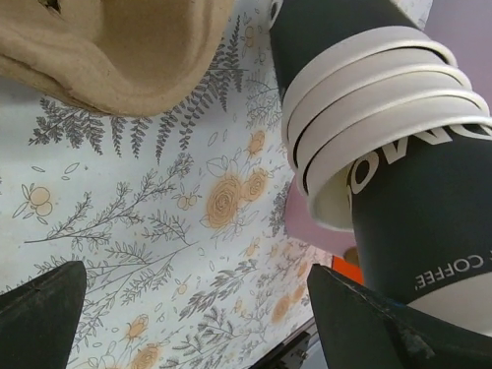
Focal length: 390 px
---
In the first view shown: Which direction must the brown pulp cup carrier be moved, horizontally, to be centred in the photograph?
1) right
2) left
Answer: 1) right
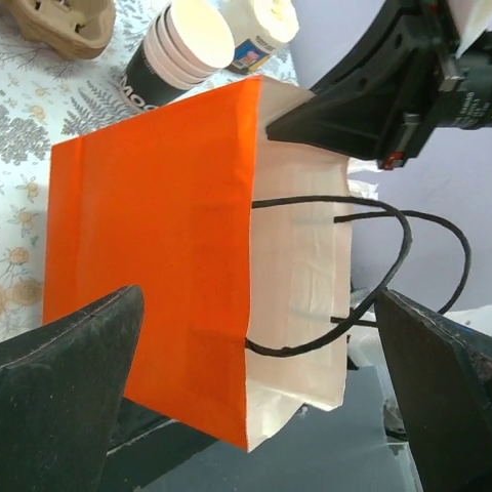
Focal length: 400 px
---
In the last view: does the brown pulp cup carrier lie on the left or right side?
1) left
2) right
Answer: 1) left
